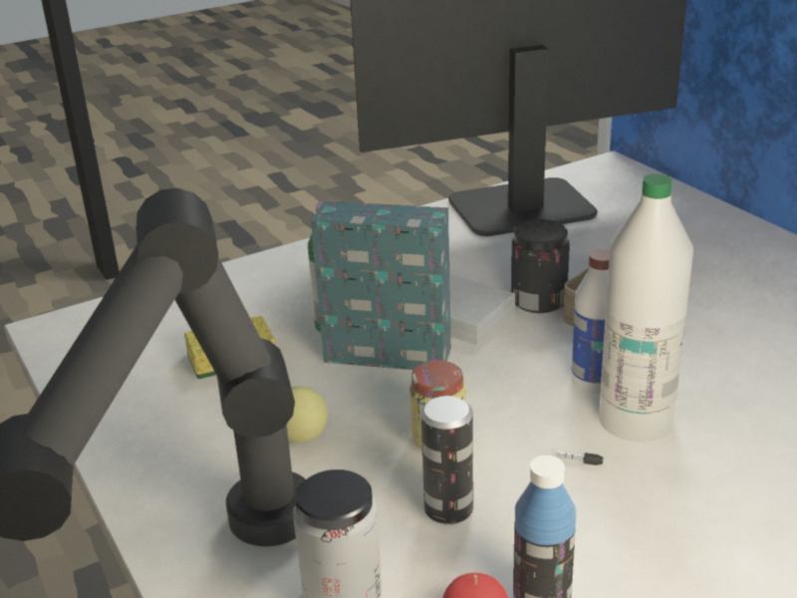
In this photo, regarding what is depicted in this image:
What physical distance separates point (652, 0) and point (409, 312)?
2.334ft

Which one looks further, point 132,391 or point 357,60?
point 357,60

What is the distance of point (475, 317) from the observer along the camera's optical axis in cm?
140.9

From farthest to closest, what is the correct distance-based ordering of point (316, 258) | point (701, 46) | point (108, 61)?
point (108, 61), point (701, 46), point (316, 258)

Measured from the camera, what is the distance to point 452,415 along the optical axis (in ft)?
3.437

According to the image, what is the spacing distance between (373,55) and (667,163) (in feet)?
1.990

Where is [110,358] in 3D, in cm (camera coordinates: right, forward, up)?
(-23.9, 86.6, -4.9)

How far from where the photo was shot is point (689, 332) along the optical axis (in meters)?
1.414

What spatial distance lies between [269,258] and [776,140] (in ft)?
2.679

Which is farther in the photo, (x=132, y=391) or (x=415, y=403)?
(x=132, y=391)

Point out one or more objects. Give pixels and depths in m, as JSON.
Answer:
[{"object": "monitor", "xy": [510, 84], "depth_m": 1.650}, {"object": "bottle", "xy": [590, 324], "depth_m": 1.254}]

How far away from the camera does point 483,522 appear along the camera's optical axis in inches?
43.49

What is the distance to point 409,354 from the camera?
53.12 inches

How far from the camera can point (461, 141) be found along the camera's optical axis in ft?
12.346

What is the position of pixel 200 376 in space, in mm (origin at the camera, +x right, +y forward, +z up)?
(-258, 1361, -101)

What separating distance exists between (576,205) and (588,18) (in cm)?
30.6

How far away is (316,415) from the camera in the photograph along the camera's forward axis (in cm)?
120.5

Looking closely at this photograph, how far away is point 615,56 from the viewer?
1.685 metres
